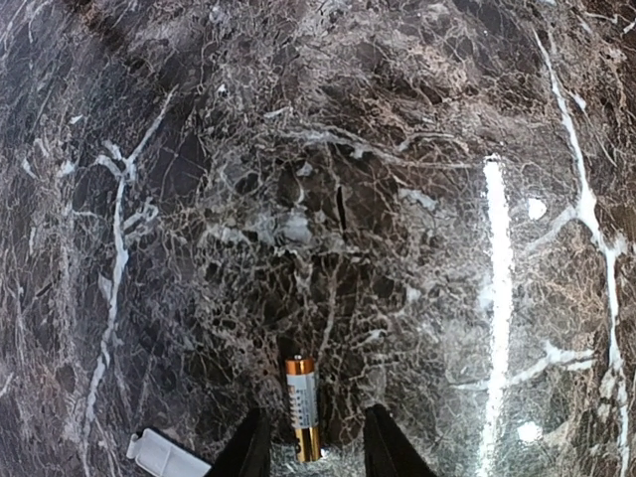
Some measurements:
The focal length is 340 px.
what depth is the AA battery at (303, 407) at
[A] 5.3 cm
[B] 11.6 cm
B
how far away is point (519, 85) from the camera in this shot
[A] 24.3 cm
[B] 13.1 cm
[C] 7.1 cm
B
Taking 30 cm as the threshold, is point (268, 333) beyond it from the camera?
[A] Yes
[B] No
B
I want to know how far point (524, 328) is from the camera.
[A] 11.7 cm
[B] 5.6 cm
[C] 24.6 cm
A
